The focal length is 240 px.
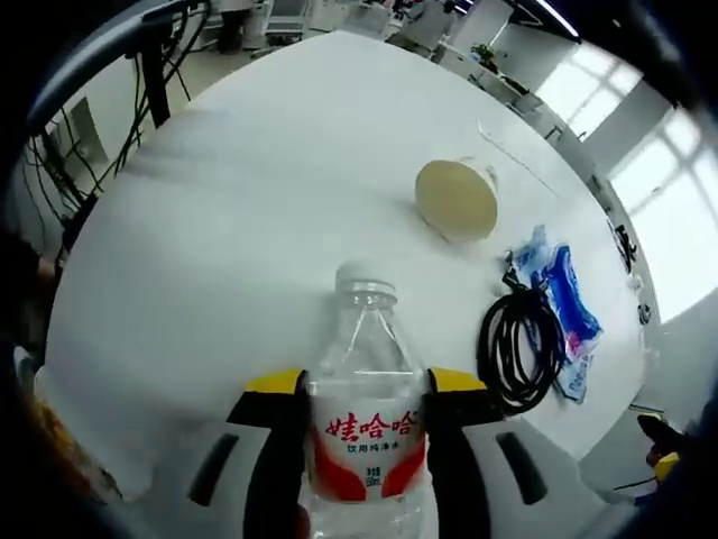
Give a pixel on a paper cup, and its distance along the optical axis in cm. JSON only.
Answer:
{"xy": [454, 200], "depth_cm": 17.3}

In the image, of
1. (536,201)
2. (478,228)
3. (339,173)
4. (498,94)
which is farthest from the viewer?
(498,94)

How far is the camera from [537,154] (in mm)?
525

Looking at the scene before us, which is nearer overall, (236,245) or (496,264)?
(236,245)

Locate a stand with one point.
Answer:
(146, 79)

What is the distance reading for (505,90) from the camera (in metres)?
2.193

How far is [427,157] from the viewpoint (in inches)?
10.13

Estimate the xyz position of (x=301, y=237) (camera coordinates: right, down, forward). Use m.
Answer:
(-0.046, -0.021, 0.162)

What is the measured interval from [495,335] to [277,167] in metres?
0.232

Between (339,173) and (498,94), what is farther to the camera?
(498,94)

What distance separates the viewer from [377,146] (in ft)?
0.768

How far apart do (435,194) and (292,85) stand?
0.267 meters

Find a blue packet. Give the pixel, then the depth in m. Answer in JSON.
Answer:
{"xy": [564, 294], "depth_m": 0.209}

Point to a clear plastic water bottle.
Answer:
[365,427]

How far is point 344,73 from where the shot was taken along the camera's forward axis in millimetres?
318

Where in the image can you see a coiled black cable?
[522,348]

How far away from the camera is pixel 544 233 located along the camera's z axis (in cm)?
23.7

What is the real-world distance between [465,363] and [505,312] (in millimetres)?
58

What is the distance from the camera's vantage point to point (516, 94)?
7.035 feet

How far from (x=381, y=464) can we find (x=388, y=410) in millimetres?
25

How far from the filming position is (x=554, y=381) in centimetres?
18.0

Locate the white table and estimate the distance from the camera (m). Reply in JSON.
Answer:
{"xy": [247, 213], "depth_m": 0.155}

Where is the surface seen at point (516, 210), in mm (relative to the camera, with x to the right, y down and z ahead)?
(219, -82, 286)
